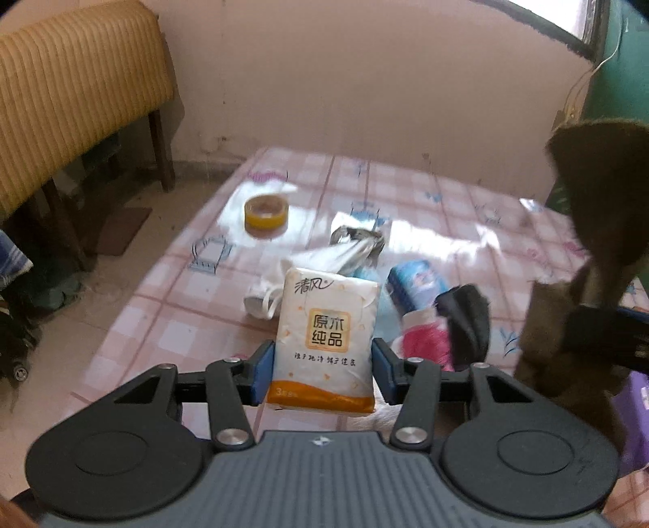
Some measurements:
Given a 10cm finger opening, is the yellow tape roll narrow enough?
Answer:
yep
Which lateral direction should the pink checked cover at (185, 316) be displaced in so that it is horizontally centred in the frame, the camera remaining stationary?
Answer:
right
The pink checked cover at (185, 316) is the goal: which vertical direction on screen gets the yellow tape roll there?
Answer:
down
